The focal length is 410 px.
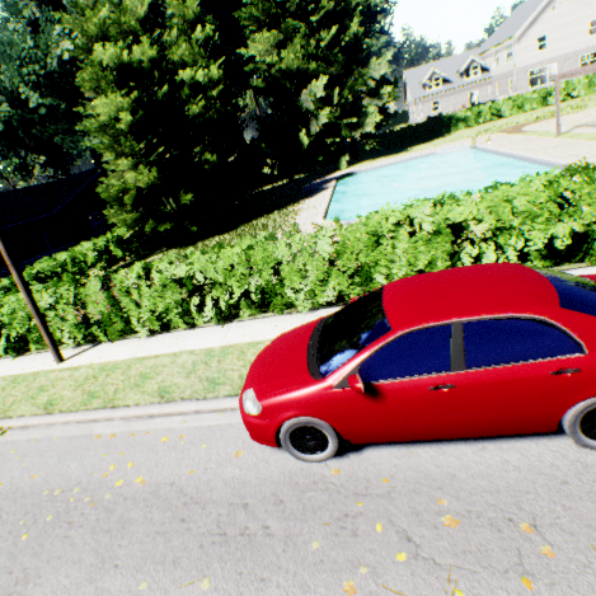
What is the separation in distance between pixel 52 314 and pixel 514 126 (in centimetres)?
3743

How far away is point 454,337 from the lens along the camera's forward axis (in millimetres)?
4392

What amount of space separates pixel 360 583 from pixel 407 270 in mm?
6066

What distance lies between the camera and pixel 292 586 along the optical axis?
3.72m

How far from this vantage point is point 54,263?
15.8 metres

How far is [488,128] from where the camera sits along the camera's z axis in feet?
125

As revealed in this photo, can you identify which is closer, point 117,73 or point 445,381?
point 445,381

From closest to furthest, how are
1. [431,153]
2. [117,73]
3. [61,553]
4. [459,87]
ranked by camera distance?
[61,553] → [117,73] → [431,153] → [459,87]

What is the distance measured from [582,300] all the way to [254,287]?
6174 millimetres

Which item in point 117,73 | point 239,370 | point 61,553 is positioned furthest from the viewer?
point 117,73

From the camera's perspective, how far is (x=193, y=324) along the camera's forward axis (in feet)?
33.3

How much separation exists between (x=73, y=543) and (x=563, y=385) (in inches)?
222

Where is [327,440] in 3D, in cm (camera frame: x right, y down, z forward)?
(33, 177, 512)

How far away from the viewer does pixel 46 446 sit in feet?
21.7

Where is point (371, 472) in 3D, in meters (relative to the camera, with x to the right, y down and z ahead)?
(0.82, 2.00, 4.79)

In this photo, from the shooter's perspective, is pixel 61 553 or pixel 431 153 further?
pixel 431 153

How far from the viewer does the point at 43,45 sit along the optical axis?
29.3m

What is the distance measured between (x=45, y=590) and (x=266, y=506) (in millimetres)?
2509

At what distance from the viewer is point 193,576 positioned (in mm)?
3962

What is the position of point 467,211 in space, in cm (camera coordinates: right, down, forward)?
(316, -164, 814)

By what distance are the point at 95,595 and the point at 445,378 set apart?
421 centimetres

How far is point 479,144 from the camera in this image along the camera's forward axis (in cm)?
2973

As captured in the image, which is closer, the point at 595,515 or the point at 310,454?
the point at 595,515
